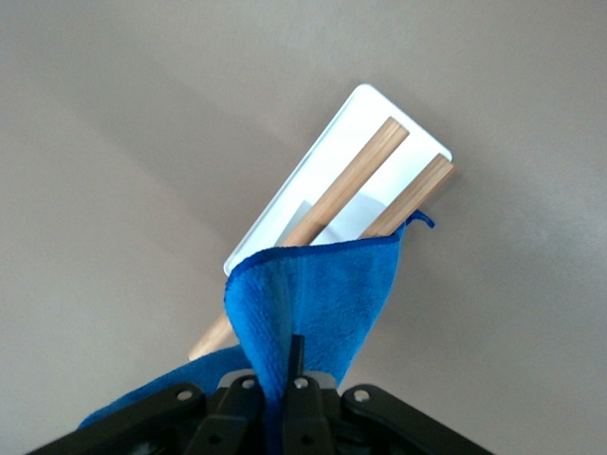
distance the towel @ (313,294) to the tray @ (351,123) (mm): 204
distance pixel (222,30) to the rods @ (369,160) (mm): 210
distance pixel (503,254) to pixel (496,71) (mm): 165
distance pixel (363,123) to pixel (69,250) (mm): 373
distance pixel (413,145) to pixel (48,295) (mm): 478
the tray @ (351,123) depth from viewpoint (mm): 327
